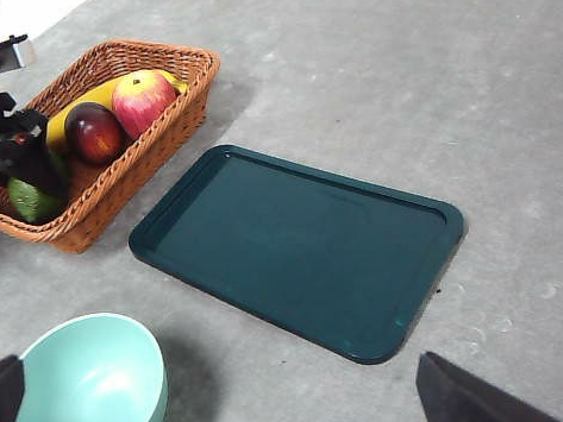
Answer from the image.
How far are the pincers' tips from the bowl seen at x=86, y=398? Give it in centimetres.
31.8 cm.
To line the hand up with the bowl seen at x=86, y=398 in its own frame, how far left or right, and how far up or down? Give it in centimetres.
Left by 10.2 cm; down by 18.8 cm.
